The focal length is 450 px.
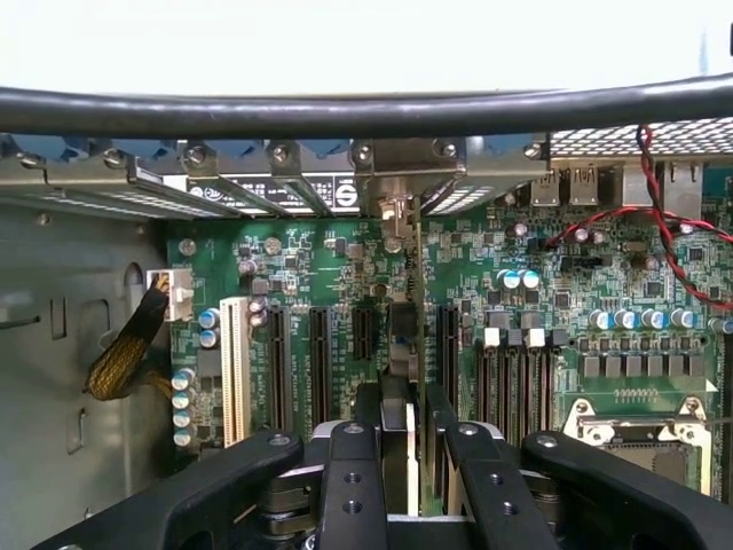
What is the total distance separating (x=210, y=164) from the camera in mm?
110

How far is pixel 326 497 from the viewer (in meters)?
0.081

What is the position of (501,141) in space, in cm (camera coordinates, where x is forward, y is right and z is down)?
(10.0, 3.0, -3.1)

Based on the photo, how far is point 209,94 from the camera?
0.068 m

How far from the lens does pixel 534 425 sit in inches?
8.71

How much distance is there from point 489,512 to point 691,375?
0.197 metres

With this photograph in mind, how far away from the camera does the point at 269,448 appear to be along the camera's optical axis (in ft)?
0.331

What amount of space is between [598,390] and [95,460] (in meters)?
0.227

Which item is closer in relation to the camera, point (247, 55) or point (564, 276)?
point (247, 55)

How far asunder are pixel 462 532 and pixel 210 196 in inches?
4.95

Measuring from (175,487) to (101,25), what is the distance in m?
0.080

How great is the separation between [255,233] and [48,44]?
15.5cm

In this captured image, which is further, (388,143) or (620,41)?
(388,143)

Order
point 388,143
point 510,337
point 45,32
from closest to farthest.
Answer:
point 45,32 < point 388,143 < point 510,337

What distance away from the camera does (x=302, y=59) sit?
0.066m

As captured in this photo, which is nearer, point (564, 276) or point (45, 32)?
point (45, 32)

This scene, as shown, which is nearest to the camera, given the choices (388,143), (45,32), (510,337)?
(45,32)

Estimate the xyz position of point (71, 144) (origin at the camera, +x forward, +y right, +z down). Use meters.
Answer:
(0.099, -0.065, -0.030)

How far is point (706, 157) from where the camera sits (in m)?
0.184

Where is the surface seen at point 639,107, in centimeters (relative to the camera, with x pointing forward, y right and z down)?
(6.9, 4.3, -2.7)

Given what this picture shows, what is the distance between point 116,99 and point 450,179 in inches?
3.02

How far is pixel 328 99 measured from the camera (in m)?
0.071

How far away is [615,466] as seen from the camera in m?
0.093
